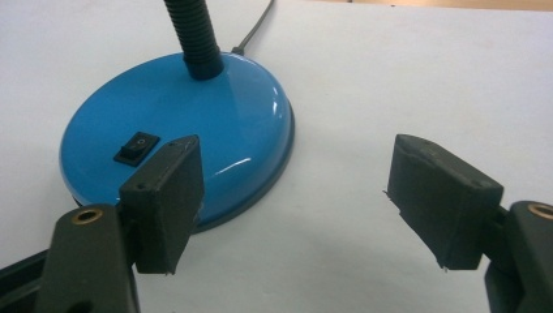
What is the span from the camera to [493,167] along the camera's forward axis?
15.6 cm

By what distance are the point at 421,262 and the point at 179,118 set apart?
0.474 feet

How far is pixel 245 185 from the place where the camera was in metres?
0.143

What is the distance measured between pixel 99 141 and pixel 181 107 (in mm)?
48

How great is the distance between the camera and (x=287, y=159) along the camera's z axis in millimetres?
166

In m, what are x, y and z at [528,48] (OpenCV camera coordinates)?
(0.200, -0.085, 0.223)

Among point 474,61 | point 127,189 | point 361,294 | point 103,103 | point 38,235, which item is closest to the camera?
point 127,189

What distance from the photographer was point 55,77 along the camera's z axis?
0.244 meters

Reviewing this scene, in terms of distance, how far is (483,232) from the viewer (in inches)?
2.79

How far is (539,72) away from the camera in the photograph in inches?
8.05

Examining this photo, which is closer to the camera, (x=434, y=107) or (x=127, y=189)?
(x=127, y=189)

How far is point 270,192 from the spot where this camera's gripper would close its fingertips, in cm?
4.7

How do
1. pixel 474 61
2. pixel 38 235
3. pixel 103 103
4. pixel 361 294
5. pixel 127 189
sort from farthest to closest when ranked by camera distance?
1. pixel 474 61
2. pixel 103 103
3. pixel 38 235
4. pixel 361 294
5. pixel 127 189

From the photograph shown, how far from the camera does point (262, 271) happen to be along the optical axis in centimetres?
12.9

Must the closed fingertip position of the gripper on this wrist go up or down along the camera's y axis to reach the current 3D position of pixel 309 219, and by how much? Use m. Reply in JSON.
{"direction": "down", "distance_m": 0.026}

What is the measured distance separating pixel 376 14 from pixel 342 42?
0.203ft

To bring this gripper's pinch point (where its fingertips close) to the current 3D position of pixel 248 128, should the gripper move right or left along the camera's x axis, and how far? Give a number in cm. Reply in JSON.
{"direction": "left", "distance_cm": 2.4}

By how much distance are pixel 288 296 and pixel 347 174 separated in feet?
0.237

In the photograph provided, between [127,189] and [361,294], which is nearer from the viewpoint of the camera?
[127,189]

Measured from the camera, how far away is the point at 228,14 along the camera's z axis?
0.975 feet

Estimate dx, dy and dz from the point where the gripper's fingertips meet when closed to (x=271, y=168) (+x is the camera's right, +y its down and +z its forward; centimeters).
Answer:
(-1.1, 0.0, 4.0)

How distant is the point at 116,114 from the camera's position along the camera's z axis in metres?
0.168

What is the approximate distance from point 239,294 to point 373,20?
0.864 feet

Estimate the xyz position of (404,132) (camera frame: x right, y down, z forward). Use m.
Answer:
(0.081, -0.015, 0.177)

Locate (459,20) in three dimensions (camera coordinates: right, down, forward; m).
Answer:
(0.169, -0.126, 0.259)

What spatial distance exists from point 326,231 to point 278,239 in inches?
0.95
